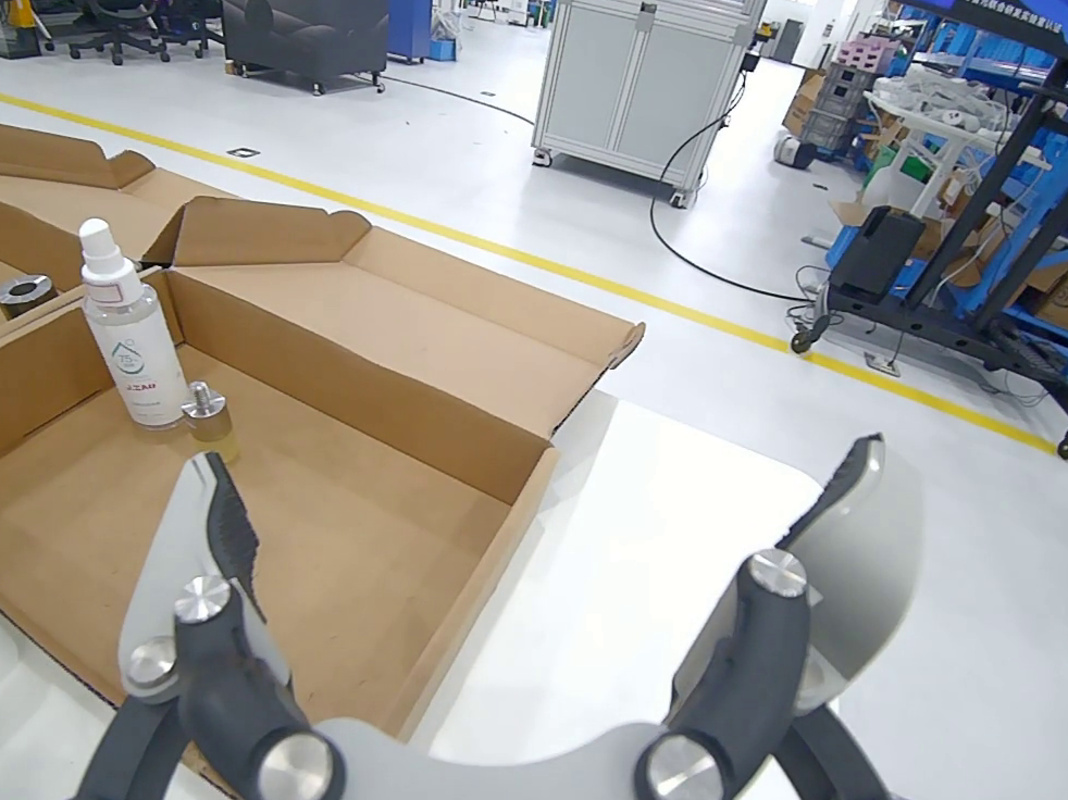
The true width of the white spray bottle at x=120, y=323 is 4.0 centimetres.
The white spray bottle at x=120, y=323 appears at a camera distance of 30.0 centimetres.
